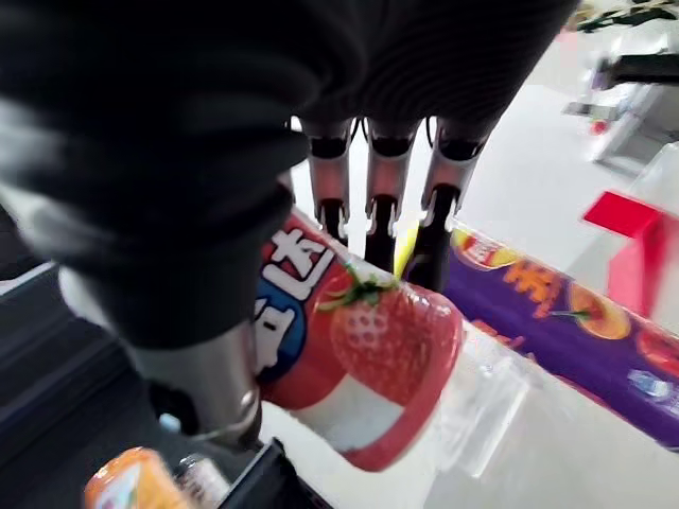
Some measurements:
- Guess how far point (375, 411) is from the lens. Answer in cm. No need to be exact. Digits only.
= 8
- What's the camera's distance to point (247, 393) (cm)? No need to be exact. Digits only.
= 8
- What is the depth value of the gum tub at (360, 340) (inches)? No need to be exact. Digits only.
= 3
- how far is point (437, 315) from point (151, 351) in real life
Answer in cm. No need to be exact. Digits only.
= 7
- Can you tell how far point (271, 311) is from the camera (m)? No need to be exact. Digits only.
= 0.09
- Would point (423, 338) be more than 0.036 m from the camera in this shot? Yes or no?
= yes
